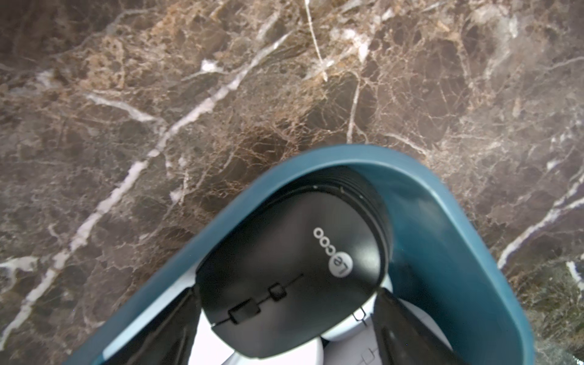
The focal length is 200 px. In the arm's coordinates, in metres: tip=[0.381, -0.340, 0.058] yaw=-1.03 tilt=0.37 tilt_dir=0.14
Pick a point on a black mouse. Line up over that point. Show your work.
Black mouse: at (284, 252)
Going straight down, the gripper lands at: (285, 297)
Offset right in the picture ≈ -0.002 m
Offset up in the picture ≈ 0.027 m
Picture right, in the arm's axes = (cos(yaw), sin(yaw)) = (cos(-1.03), sin(-1.03)) = (0.515, -0.857)
Picture up, in the arm's axes = (-sin(yaw), cos(yaw)) = (0.857, 0.515)
Move = offset right * picture right + offset up * picture up = -0.002 * (0.515, -0.857) + 0.027 * (0.857, 0.515) = (0.022, 0.016) m
New position = tip + move = (0.381, -0.340) + (0.022, 0.016) = (0.403, -0.324) m
Distance to move = sqrt(0.022^2 + 0.016^2) = 0.027 m
Lined up to begin with (within 0.02 m)? 0.027 >= 0.02, so no
